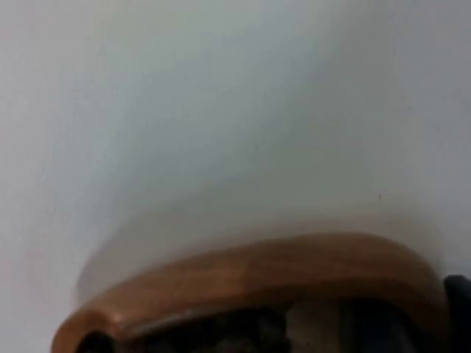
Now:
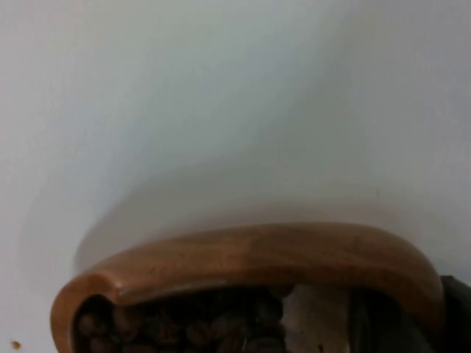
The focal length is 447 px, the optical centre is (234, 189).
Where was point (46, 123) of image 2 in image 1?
[41, 137]
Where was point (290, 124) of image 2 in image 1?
[285, 134]
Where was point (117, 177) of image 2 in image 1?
[113, 190]
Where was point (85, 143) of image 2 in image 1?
[80, 157]
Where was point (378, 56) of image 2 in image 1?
[372, 65]
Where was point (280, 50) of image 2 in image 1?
[273, 61]
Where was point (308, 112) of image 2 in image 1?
[303, 121]
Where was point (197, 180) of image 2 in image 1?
[193, 191]
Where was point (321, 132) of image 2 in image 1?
[317, 141]
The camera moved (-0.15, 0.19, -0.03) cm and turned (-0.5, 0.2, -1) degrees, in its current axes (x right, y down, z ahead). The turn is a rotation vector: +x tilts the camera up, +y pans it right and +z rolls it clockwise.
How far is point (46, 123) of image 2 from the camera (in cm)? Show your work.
Match in image 1: (41, 137)
Lens distortion: small
With the camera's turn undone = (41, 137) rotated by (0.5, -0.2, 1) degrees = (40, 130)
Shift in y = 130 - 123 = 7 px, too small to triangulate
Estimated depth ~ 11.6 cm
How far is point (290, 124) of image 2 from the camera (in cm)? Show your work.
Match in image 1: (285, 134)
Lens distortion: small
With the camera's turn undone = (285, 134) rotated by (0.5, -0.2, 1) degrees = (284, 131)
Shift in y = 131 - 124 = 7 px, too small to triangulate
Estimated depth ~ 11.7 cm
